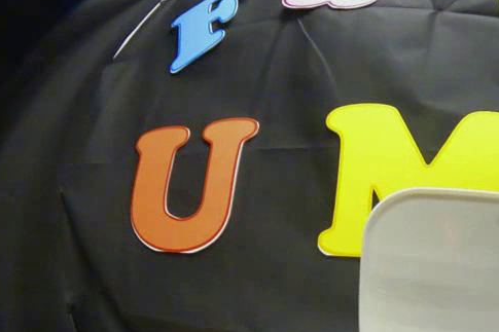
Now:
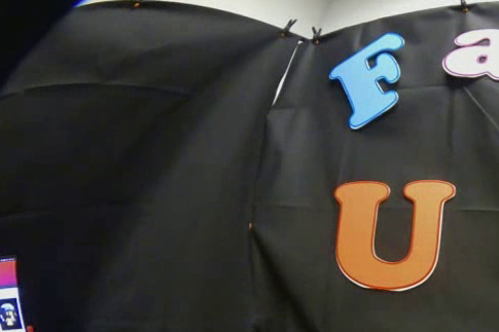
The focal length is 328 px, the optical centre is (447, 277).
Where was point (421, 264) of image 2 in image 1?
[213, 218]
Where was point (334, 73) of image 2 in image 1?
[177, 21]
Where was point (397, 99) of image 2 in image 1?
[223, 37]
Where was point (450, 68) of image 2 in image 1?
[289, 1]
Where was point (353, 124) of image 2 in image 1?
[173, 68]
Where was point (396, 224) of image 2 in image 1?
[191, 172]
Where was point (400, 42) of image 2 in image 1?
out of view
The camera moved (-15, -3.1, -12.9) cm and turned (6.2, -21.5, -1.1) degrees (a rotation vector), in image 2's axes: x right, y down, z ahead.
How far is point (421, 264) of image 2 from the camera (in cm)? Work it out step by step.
Same point in image 1: (213, 218)
Lens distortion: too large to triangulate
Depth ≈ 71.2 cm
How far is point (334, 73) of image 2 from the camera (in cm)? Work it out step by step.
Same point in image 1: (177, 21)
Lens distortion: too large to triangulate
Depth ≈ 70.4 cm
